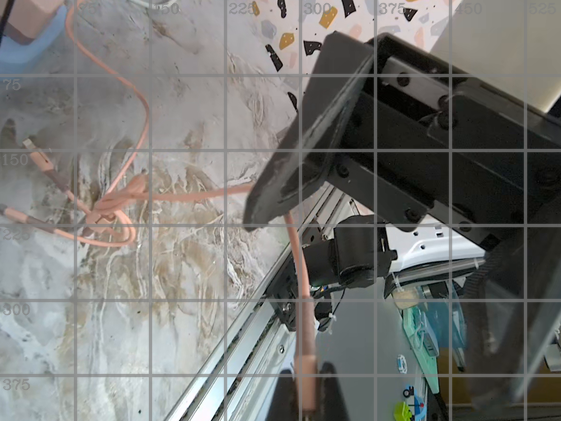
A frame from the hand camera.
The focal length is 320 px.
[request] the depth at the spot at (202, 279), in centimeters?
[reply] 35.9 centimeters
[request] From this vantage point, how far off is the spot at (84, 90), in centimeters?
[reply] 31.1 centimeters
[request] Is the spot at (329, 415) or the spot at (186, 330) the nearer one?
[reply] The spot at (329, 415)
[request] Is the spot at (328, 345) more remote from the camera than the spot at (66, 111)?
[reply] Yes
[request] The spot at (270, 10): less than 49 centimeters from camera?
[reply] No
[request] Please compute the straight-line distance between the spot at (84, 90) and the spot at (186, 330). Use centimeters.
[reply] 23.6 centimeters
